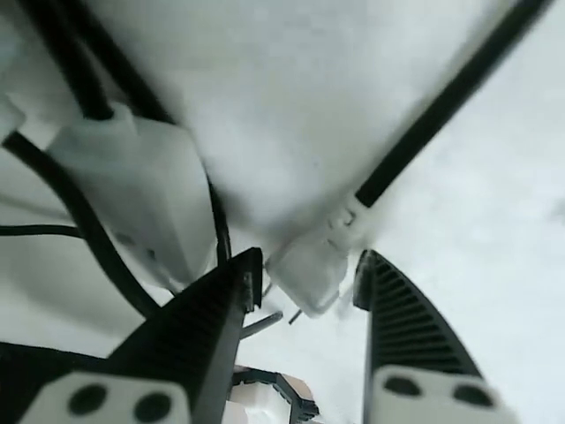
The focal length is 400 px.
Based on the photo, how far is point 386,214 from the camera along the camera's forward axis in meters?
0.109

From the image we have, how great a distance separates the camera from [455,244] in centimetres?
11.3

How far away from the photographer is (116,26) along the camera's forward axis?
7.9 cm

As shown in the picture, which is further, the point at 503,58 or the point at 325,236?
the point at 325,236

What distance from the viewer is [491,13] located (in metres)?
0.066

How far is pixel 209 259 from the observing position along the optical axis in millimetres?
117

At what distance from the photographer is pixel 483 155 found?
0.088 metres

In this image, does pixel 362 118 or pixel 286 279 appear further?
pixel 286 279

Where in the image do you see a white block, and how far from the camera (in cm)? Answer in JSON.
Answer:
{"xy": [146, 189], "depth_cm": 8.4}

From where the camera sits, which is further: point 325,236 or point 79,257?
point 79,257

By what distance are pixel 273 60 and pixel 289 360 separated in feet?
0.562

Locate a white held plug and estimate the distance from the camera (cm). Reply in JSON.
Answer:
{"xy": [307, 272], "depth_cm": 11.7}

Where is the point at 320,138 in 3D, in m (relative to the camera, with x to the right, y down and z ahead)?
(0.010, -0.016, 0.092)

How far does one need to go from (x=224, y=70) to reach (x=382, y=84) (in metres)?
0.032

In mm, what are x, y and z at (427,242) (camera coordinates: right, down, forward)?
(43, 10, 115)

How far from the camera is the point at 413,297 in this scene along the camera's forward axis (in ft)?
0.336

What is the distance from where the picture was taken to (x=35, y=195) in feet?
0.426

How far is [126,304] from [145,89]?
0.418 feet

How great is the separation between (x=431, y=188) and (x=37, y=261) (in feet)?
0.513
